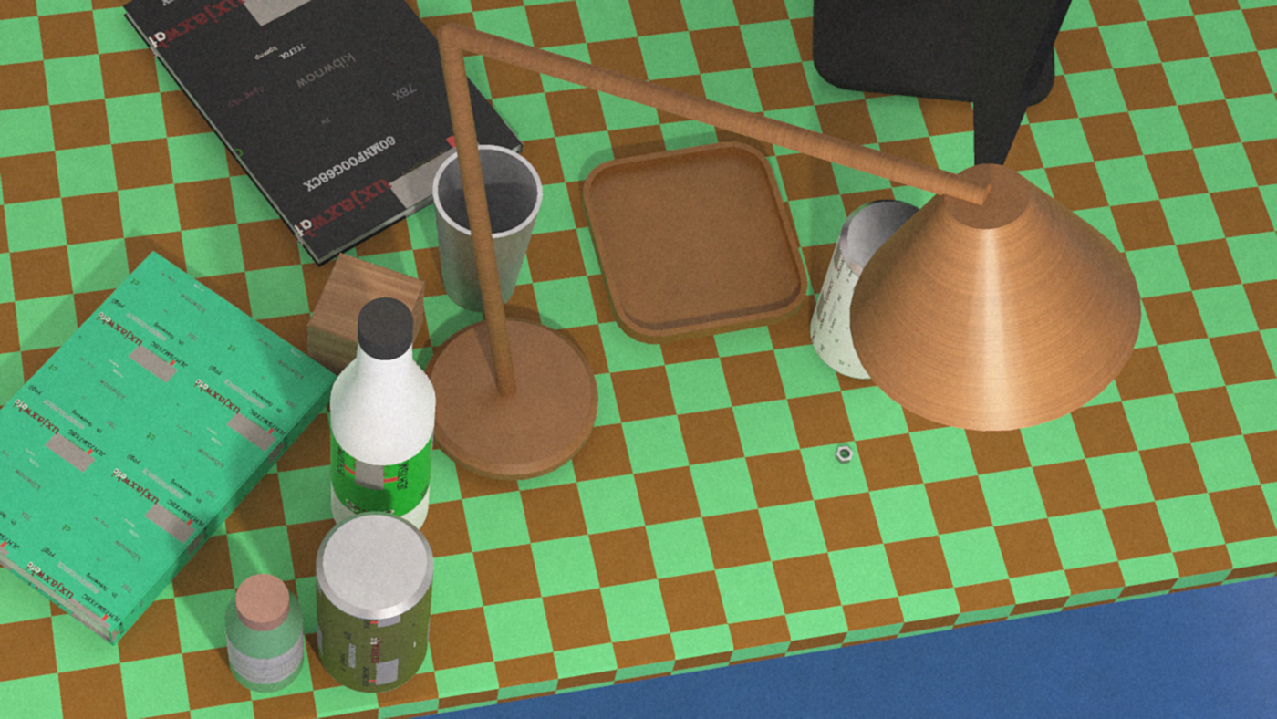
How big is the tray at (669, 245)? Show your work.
True size ≈ 13.3 cm
Opposite edges: (597, 259), (790, 224)
Apparent size = √((790 − 597)² + (259 − 224)²) = 196 px
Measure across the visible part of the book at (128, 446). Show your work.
True size ≈ 21.7 cm
Opposite edges: (15, 575), (246, 313)
Apparent size = √((246 − 15)² + (575 − 313)²) = 349 px
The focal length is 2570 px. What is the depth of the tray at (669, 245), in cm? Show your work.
Depth = focal length × true size ÷ apparent size = 2570 × 13.3 ÷ 196 = 174.4 cm
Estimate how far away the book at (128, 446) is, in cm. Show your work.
Depth = focal length × true size ÷ apparent size = 2570 × 21.7 ÷ 349 = 159.8 cm
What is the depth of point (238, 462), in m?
1.569
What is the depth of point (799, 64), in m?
1.781
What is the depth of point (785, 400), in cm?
165.3
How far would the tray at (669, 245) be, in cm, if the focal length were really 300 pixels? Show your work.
Depth = focal length × true size ÷ apparent size = 300 × 13.3 ÷ 196 = 20.4 cm
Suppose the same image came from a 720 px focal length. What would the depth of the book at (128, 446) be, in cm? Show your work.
Depth = focal length × true size ÷ apparent size = 720 × 21.7 ÷ 349 = 44.8 cm
